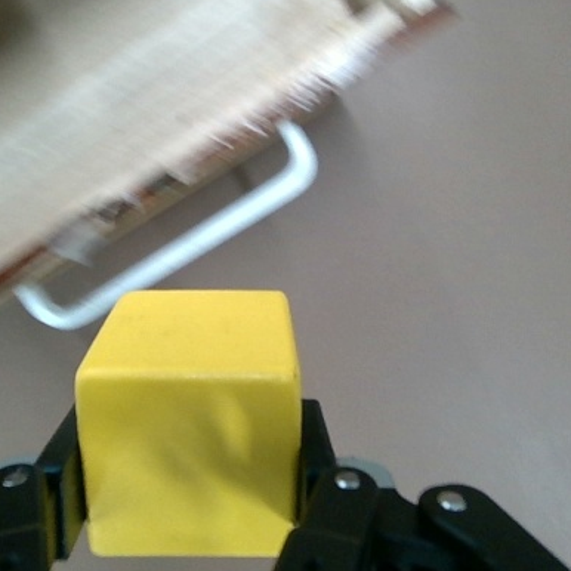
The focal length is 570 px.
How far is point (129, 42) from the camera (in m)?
0.311
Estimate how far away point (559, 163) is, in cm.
43.9
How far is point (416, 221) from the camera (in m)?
0.443
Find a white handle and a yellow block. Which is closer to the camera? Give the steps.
White handle: at (299, 172), depth ≈ 29.2 cm
Yellow block: at (187, 389), depth ≈ 12.7 cm
Depths: 12.7 < 29.2
Closer to the camera: yellow block
